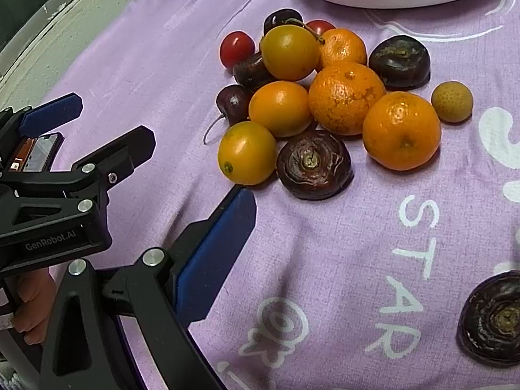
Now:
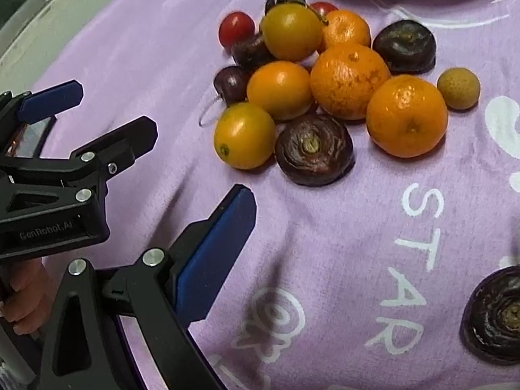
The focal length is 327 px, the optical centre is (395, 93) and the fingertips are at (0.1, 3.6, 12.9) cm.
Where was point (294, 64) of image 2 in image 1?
[293, 83]
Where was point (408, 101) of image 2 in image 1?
[401, 117]
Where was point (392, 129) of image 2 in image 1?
[387, 145]
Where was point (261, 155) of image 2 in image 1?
[263, 172]
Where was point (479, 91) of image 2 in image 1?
[473, 104]
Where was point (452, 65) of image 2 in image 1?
[446, 78]
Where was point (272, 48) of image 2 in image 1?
[271, 68]
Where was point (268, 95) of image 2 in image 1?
[269, 114]
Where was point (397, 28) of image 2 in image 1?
[391, 44]
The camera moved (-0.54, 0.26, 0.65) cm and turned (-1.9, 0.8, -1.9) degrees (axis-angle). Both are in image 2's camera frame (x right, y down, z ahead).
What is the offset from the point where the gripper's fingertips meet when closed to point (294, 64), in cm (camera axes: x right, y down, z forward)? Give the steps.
Same point in image 1: (293, 83)
Lens distortion: small
Corrected for the turn = (293, 83) rotated by (1.9, -0.8, 1.9) degrees = (288, 69)
Disparity in x = 288 - 294 = -6 px, too small to triangulate
Depth by eye ≈ 18.5 cm
Right of the camera ≈ -5.9 cm
Down from the camera ≈ -1.7 cm
From the fingertips = (right, down, depth) - fingertips = (-5.9, -1.7, 18.5) - (0.1, 3.6, 12.9) = (-6.0, -5.3, 5.6) cm
Between the fingers? no
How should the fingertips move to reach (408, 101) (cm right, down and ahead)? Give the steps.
Same point in image 1: (401, 117)
Lens distortion: small
Corrected for the turn = (401, 117) rotated by (1.9, -0.8, 1.9) degrees = (396, 106)
Disparity in x = 396 - 408 = -12 px
Pixels from centre = 396 - 395 = 1 px
Depth = (focal length × move right - pixels from centre × move ahead) / disparity = (327 × (-0.54) - 1 × 0.65) / (-12) = (-176.58 - 0.65) / (-12) = -177.23 / (-12) = 14.8 cm
Right of the camera = (x - centre x) × depth / focal length = (408 - 395) × 14.8 / 327 = 0.6 cm
Down from the camera = (y - centre y) × depth / focal length = (101 - 93) × 14.8 / 327 = 0.4 cm
From the fingertips = (right, down, depth) - fingertips = (0.6, 0.4, 14.8) - (0.1, 3.6, 12.9) = (0.5, -3.2, 1.9) cm
Between the fingers? no
